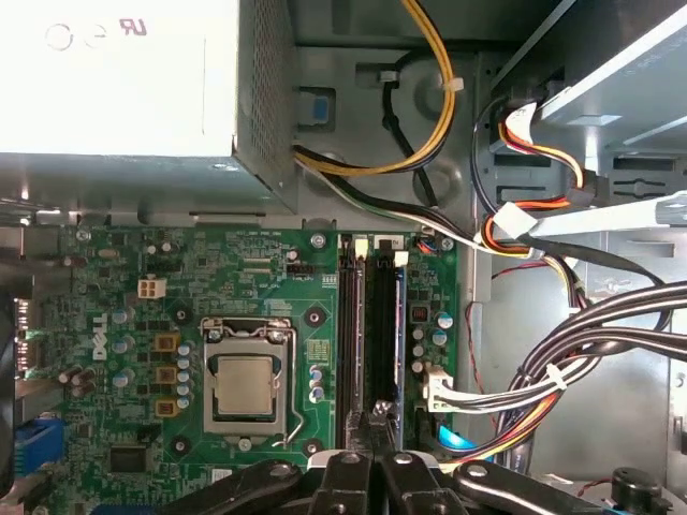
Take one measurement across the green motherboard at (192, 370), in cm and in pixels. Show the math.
Physical size ≈ 17.2 cm
Edges: (27, 370), (335, 370)
Apparent size = 335 - 27 = 308 px
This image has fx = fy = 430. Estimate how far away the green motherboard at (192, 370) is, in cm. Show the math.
Distance from the camera = focal length × physical size / apparent size = 430 × 17.2 / 308 = 24.0 cm
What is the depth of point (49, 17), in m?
0.096
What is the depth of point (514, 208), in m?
0.161
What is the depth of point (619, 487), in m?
0.231
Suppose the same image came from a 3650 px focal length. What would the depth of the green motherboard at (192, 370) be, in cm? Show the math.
Distance from the camera = focal length × physical size / apparent size = 3650 × 17.2 / 308 = 203.8 cm
